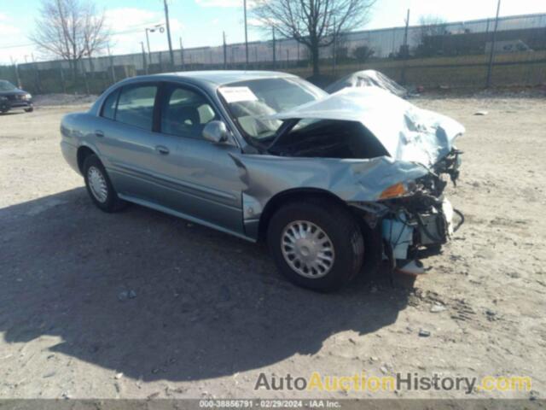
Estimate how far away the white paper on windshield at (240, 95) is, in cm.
389.1
